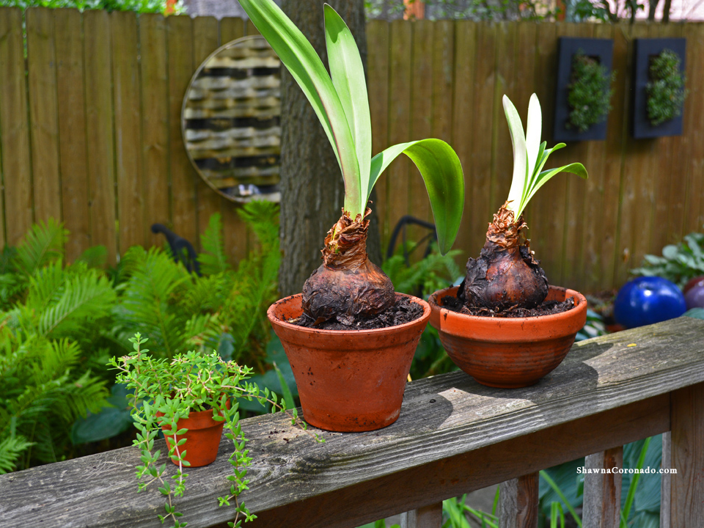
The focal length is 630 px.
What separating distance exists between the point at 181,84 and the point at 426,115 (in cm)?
144

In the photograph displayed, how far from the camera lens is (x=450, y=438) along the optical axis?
0.89m

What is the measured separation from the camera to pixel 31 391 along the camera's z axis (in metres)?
1.80

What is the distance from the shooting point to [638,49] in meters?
4.16

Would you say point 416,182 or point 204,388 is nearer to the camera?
point 204,388

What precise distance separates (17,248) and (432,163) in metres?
2.73

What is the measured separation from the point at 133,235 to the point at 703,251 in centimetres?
385

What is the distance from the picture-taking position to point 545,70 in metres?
4.04

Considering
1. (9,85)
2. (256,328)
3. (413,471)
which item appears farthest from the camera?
(9,85)

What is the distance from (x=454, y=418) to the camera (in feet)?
3.01

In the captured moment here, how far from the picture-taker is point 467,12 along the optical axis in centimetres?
572

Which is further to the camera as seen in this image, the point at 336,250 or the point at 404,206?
the point at 404,206

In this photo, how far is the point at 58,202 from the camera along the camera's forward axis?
3278mm

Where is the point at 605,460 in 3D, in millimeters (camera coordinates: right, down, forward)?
(486, 377, 1195)

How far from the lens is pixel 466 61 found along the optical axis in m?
3.87

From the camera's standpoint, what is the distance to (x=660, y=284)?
314 cm

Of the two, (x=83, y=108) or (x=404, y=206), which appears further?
(x=404, y=206)

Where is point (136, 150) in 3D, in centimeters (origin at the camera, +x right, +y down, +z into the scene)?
(-115, -60, 337)

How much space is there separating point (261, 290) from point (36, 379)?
772 millimetres

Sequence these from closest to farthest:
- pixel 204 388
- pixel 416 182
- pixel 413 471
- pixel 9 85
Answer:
pixel 204 388
pixel 413 471
pixel 9 85
pixel 416 182

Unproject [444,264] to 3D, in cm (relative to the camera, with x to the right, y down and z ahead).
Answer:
(47, 0, 316)

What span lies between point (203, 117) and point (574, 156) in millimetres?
2461

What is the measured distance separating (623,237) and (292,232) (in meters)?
3.12
